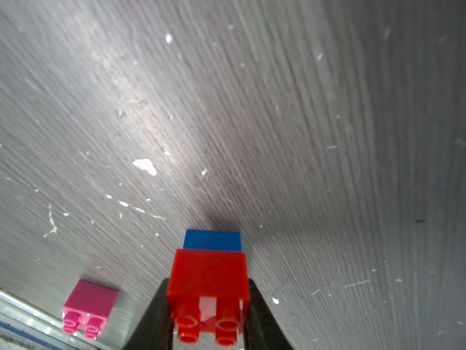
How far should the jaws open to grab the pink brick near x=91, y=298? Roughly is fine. 3 cm
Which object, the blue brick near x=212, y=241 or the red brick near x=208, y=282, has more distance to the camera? the blue brick
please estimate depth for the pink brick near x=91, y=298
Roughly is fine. 15 cm
